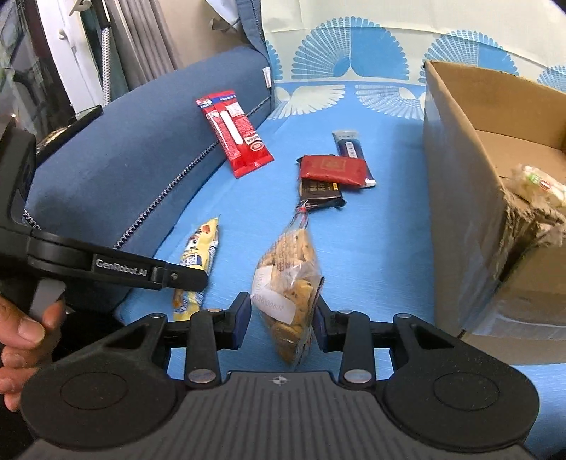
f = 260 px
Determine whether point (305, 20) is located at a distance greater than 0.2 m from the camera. Yes.
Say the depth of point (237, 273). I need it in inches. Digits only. 9.7
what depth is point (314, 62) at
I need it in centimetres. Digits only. 51.8
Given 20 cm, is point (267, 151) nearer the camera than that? No.
